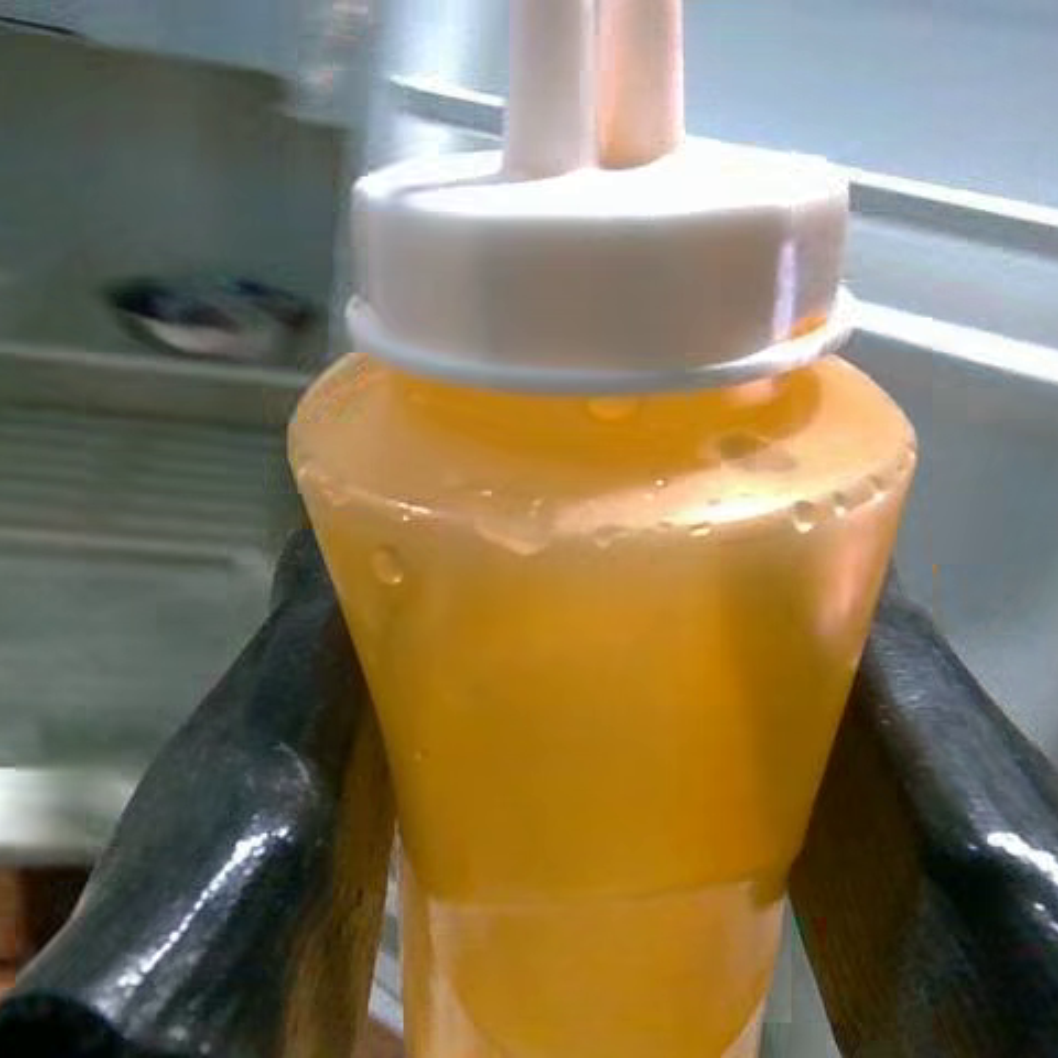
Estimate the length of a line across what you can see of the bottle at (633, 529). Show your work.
True size ≈ 4.1 cm
Opposite edges: (316, 529), (895, 529)
Size in pixels = 895 − 316 = 579 px
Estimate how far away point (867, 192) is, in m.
0.32
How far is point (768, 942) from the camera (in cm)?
7.7
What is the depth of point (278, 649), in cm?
6.7
